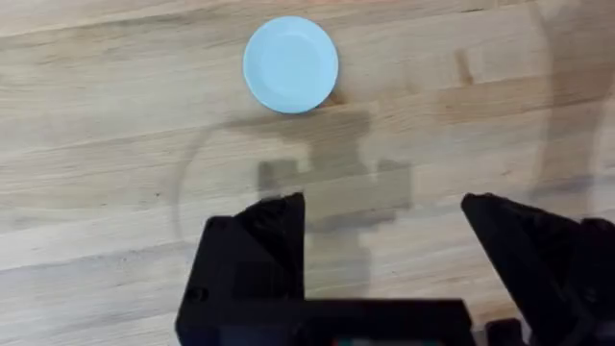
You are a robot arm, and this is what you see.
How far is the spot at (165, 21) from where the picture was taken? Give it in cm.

42.0

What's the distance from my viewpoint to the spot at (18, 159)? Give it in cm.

42.4

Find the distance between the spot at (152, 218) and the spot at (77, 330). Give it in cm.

17.4

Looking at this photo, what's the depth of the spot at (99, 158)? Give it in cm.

42.9

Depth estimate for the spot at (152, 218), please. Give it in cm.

43.9

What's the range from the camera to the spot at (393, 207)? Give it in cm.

45.4

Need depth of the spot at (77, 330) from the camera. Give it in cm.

44.6

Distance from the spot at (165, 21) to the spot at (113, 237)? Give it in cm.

27.3

